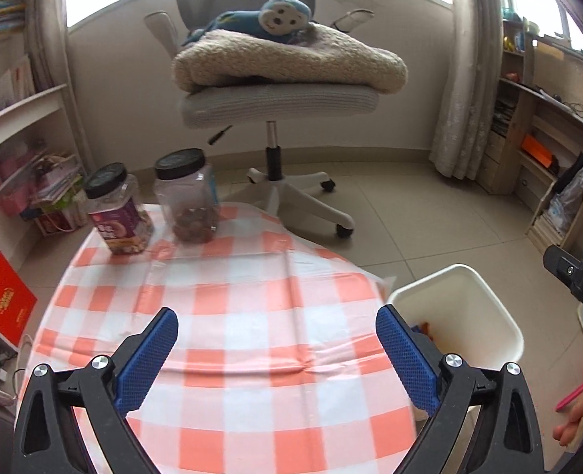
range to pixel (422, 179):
1201 millimetres
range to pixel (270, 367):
274 millimetres
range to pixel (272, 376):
265 millimetres
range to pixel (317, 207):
807 millimetres
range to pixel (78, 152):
898 millimetres
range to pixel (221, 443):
195 millimetres
